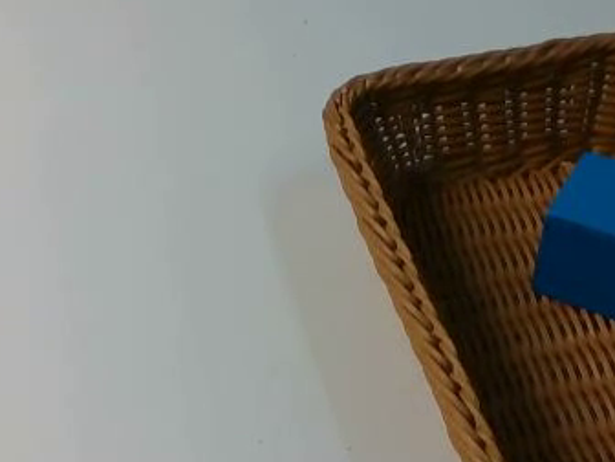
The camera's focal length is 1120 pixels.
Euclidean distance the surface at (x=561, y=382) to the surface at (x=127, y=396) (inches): 7.8
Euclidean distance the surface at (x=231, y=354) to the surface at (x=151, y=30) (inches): 11.3
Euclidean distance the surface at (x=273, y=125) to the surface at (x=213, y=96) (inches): 1.9
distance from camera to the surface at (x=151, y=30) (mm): 740
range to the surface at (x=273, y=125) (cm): 66.3
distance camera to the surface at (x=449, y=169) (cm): 60.5
